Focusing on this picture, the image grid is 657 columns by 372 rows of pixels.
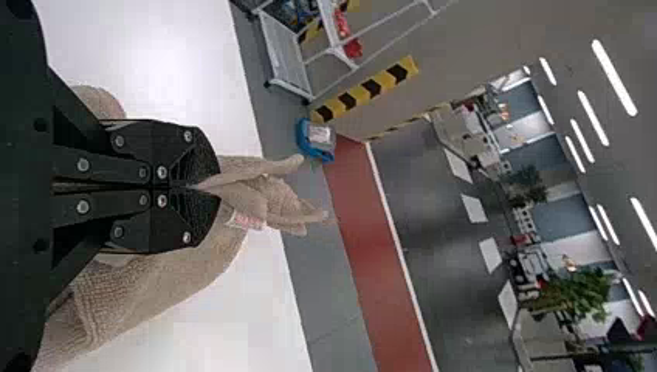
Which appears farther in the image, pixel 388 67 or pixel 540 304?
pixel 540 304

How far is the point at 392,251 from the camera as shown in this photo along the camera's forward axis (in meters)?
2.84

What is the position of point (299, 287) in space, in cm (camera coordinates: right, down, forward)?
(-17.6, 54.0, 176.4)

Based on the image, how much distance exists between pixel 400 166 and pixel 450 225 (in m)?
1.52

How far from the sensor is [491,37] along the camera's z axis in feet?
6.40

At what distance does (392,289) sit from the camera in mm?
2604

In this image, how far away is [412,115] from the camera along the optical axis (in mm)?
2748

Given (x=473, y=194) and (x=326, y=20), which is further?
(x=473, y=194)

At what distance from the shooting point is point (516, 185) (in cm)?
1230.0

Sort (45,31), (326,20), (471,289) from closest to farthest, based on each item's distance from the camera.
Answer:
1. (45,31)
2. (326,20)
3. (471,289)

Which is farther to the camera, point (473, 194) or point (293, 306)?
point (473, 194)

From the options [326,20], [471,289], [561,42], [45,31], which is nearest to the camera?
[45,31]

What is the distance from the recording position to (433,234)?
3957 millimetres

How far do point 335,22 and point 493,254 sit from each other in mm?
6320

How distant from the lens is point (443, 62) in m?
2.07

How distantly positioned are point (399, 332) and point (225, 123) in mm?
2374

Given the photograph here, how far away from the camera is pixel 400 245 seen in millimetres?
3037

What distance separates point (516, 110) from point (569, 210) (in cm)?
394.4

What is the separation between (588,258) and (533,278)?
4672 millimetres

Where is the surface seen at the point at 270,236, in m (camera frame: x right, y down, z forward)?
(-0.087, 0.071, 0.462)

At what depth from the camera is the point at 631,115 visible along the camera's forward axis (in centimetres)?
498.9

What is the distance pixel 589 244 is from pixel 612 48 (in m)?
8.88

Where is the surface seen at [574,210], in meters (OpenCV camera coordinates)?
(8.327, 0.882, 11.543)
